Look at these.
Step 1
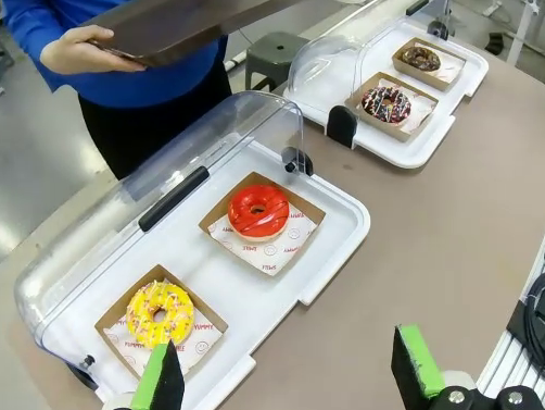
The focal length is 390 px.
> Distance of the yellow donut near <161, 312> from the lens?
Roughly 0.509 m from the viewpoint.
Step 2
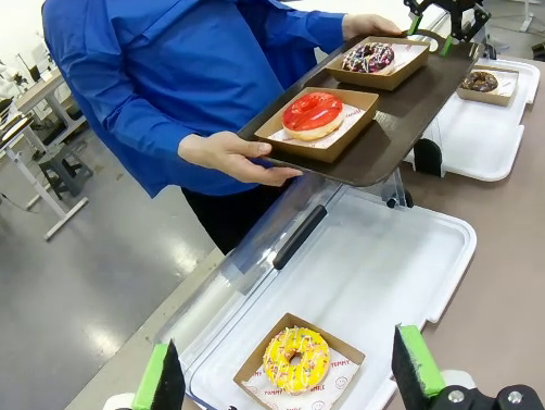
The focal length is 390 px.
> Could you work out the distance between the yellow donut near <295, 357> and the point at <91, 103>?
I get 0.571 m.
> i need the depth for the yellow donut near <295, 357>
Roughly 0.513 m.
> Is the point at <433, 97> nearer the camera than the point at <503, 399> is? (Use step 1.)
No
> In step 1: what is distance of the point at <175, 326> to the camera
0.477 m or so.
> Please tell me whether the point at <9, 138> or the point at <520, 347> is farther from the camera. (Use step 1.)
The point at <9, 138> is the more distant one.
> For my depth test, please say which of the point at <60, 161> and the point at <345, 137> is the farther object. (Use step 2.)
That's the point at <60, 161>.
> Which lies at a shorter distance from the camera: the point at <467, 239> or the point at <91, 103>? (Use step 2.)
That's the point at <467, 239>.
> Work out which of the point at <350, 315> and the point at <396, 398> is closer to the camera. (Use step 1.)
The closer one is the point at <396, 398>.
